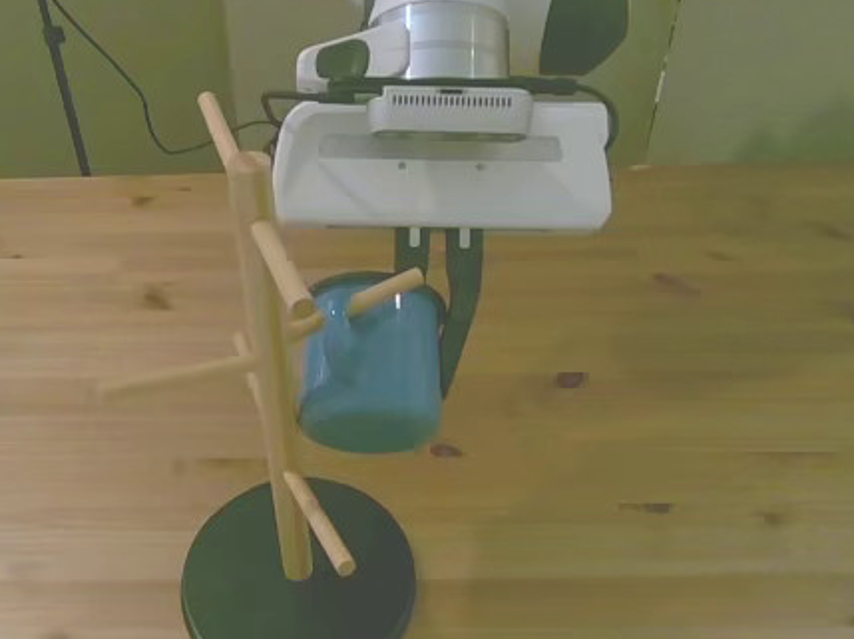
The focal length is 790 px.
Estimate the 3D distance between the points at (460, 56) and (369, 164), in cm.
8.0
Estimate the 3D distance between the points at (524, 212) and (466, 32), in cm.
10.8
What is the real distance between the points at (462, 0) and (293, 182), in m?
0.142
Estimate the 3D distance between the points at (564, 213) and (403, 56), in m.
0.130
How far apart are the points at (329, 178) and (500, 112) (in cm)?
10.9
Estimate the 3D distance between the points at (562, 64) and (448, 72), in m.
0.148
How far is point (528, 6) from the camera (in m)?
0.528
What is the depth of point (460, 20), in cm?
44.8
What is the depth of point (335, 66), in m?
0.457
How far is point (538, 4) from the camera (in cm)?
52.7
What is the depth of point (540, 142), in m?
0.464
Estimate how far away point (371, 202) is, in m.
0.459
